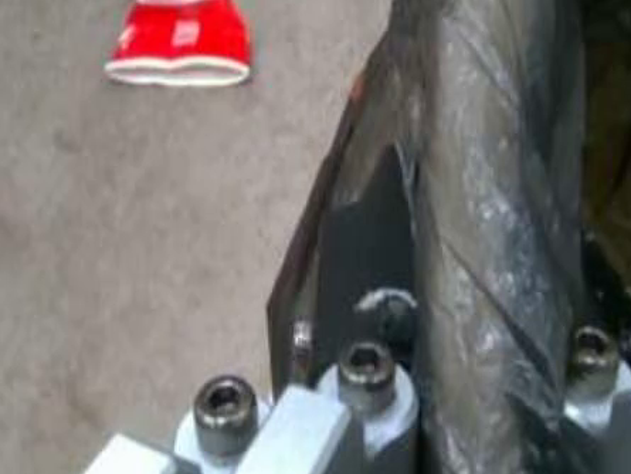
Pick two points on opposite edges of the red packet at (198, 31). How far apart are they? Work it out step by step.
Physical size ≈ 14.3 cm
Edge pixels: (122, 31), (247, 31)
Apparent size = 247 − 122 = 125 px
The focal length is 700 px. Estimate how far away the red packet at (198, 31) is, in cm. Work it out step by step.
Depth = focal length × physical size / apparent size = 700 × 14.3 / 125 = 80.1 cm
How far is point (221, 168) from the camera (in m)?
0.69
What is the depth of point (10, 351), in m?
0.57
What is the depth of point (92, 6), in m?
0.85
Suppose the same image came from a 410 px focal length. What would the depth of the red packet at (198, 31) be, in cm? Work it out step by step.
Depth = focal length × physical size / apparent size = 410 × 14.3 / 125 = 46.9 cm
